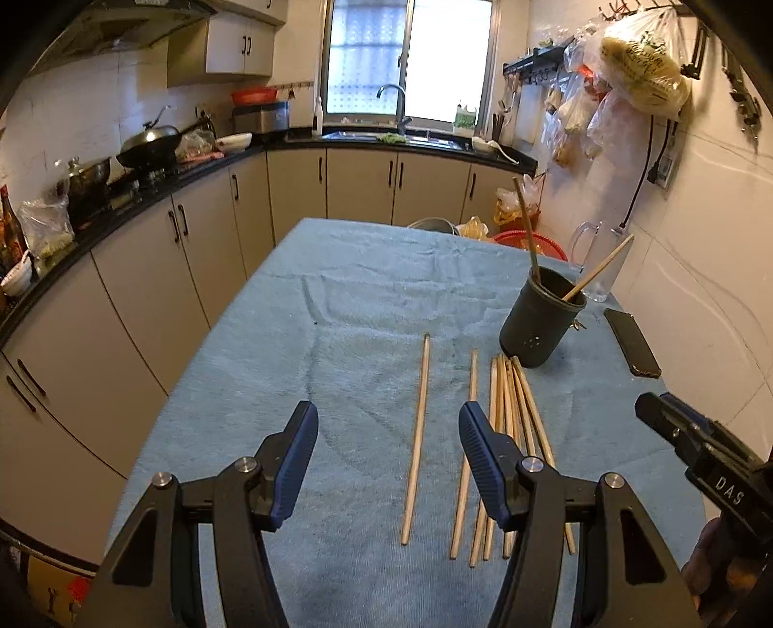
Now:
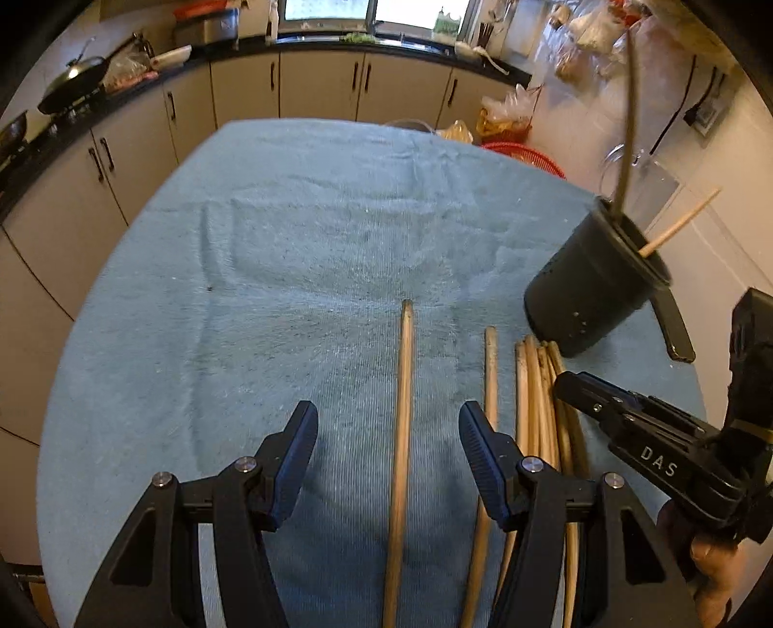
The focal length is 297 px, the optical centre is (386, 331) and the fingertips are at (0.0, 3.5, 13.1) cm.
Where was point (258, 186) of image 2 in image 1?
[336, 269]
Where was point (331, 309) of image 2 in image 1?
[386, 337]
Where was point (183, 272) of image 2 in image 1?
[296, 312]
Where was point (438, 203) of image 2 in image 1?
[449, 283]
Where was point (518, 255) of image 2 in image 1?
[501, 312]
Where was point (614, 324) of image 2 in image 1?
[554, 345]
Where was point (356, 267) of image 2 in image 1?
[399, 318]
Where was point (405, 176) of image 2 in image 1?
[428, 267]
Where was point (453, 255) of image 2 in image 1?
[456, 312]
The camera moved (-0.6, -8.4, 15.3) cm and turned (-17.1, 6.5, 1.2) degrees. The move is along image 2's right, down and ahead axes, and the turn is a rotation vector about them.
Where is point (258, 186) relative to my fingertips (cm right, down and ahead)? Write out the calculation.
In image 1: (336, 269)
Lens distortion: too large to triangulate
Depth: about 24.5 cm
Right of the camera: about -12.4 cm
Down from the camera: about -14.2 cm
From the fingertips = (right, down, depth) - fingertips = (-12.4, -14.2, 24.5) - (0.0, 3.5, 13.1) = (-12.4, -17.7, 11.4) cm
Between the fingers? no
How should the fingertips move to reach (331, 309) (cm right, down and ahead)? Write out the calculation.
In image 1: (386, 337)
Lens distortion: small
Corrected for the turn = (386, 337) rotated by (17.1, -6.5, -1.2) degrees = (350, 246)
Shift in y = 246 - 309 = -63 px
Pixels from centre = 246 - 331 = -85 px
Depth = (focal length * move down - pixels from centre * move ahead) / shift = (297 * (-8.4) - (-85) * 15.3) / (-63) = (-2494.8 - (-1300.5)) / (-63) = -1194.3 / (-63) = 19.0 cm
Right of the camera = (x - centre x) * depth / focal length = (331 - 386) * 19.0 / 297 = -3.5 cm
Down from the camera = (y - centre y) * depth / focal length = (309 - 331) * 19.0 / 297 = -1.4 cm
From the fingertips = (right, down, depth) - fingertips = (-3.5, -1.4, 19.0) - (0.0, 3.5, 13.1) = (-3.5, -4.9, 5.9) cm
Between the fingers? no
